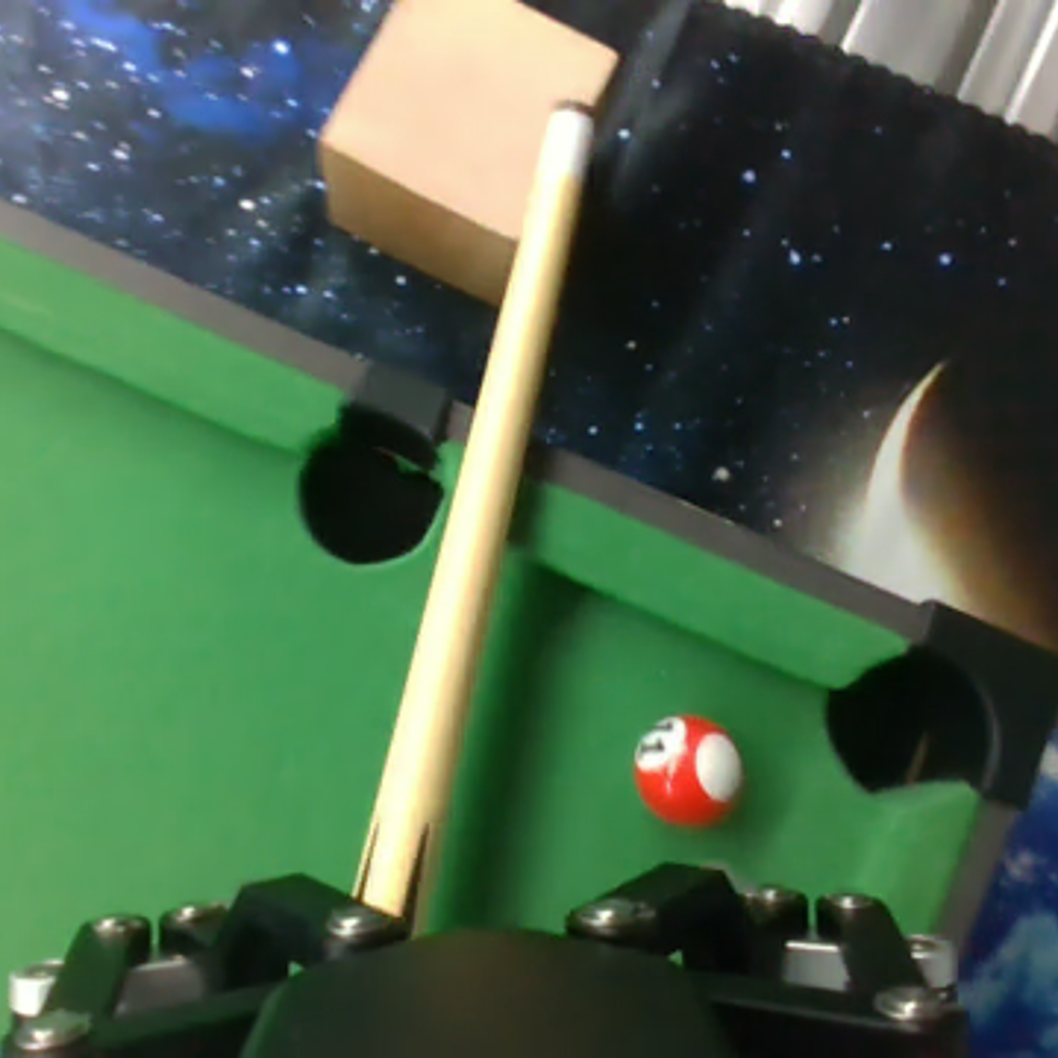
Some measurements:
1. Plotting raw top-origin pixel (x, y) centers on a standard y-up chart, which point sits nearer the chart's bottom, the wooden block at [462, 110] or the pool ball?
The wooden block.
2. Which way in the image would the wooden block at [462, 110] need to slide to cover the pool ball, right or left?
Right.
3. A horizontal line sweeps up the photo from the bottom edge. Which of the pool ball or the wooden block at [462, 110] does it touch first?
The pool ball.
4. If a pointer landed on the wooden block at [462, 110] when it was meant for the pool ball, which direction would correct it, right or left?
Right.
